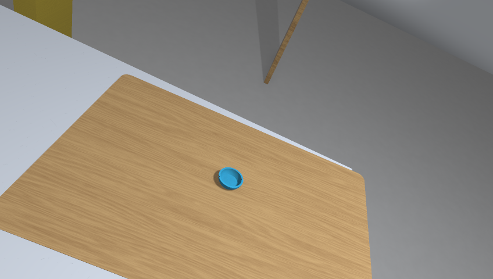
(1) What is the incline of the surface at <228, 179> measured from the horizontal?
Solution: 0°.
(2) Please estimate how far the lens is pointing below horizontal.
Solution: 40°.
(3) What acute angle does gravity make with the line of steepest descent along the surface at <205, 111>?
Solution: 90°.
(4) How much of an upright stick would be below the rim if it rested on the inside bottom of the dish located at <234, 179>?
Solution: 1.3 cm.
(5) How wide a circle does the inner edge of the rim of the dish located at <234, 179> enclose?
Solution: 4.5 cm.
